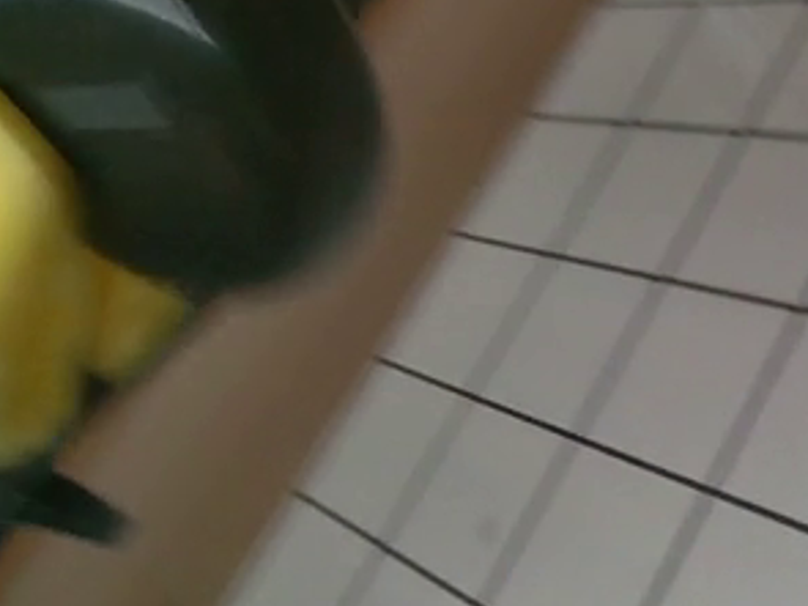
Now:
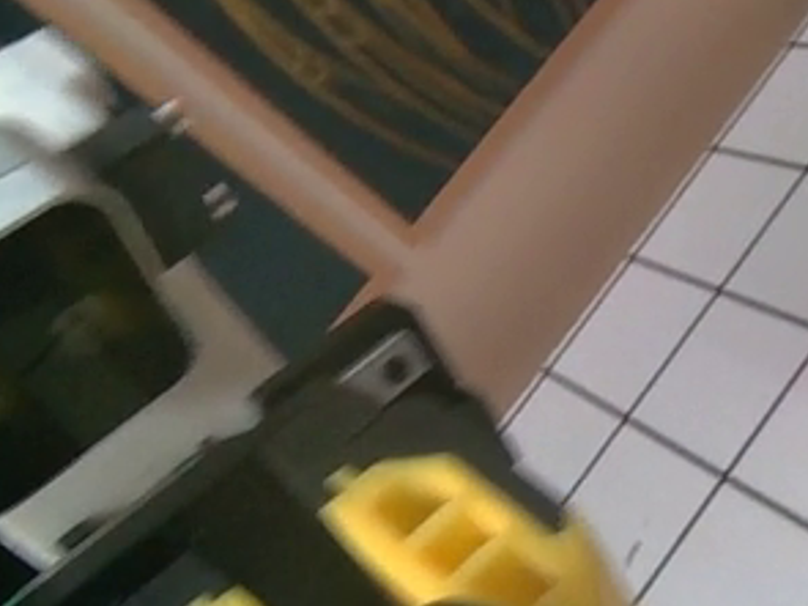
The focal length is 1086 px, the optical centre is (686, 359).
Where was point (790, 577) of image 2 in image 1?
[647, 527]
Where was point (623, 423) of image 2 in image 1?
[463, 400]
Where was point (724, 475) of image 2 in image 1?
[572, 436]
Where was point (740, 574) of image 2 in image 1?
[598, 532]
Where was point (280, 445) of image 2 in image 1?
moved
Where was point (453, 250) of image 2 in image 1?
hidden
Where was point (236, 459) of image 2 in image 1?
moved
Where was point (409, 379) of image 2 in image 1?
moved
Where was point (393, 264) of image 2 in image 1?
hidden
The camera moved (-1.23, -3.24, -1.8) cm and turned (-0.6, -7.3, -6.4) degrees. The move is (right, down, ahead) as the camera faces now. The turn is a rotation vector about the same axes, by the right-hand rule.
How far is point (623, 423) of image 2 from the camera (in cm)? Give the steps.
Same point in image 1: (463, 400)
Lens distortion: small
Without the rotation = (463, 400) rotated by (0.6, 7.3, 6.4) degrees = (602, 371)
Disparity in y = 371 − 423 = -52 px
Pixels from centre = 371 − 359 = 12 px
Depth = (focal length × move down − pixels from centre × move ahead) ÷ disparity = (1086 × (-3.24) − 12 × (-1.8)) ÷ (-52) = (-3518.64 − (-21.6)) ÷ (-52) = -3497.04 ÷ (-52) = 67.3 cm
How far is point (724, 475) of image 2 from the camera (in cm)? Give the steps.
Same point in image 1: (572, 436)
Lens distortion: small
Without the rotation = (572, 436) rotated by (0.6, 7.3, 6.4) degrees = (703, 419)
Disparity in y = 419 − 475 = -56 px
Pixels from centre = 419 − 359 = 60 px
Depth = (focal length × move down − pixels from centre × move ahead) ÷ disparity = (1086 × (-3.24) − 60 × (-1.8)) ÷ (-56) = (-3518.64 − (-108)) ÷ (-56) = -3410.64 ÷ (-56) = 60.9 cm
